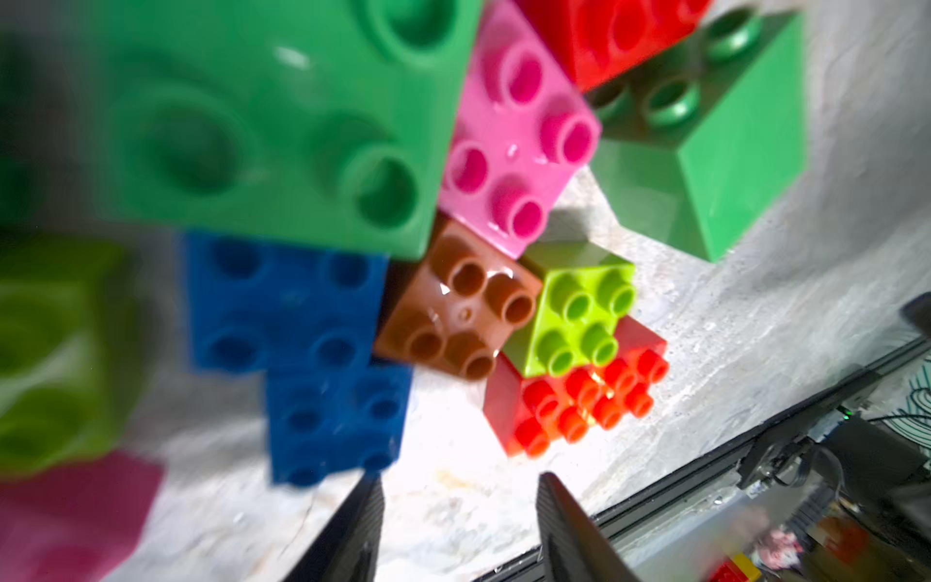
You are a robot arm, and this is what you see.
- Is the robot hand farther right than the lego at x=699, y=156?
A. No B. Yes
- A
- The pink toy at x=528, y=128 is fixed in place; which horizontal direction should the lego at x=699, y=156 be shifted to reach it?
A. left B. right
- A
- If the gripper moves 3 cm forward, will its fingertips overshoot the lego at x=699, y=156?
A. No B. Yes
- B
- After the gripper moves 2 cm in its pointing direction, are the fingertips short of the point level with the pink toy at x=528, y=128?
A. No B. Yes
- A
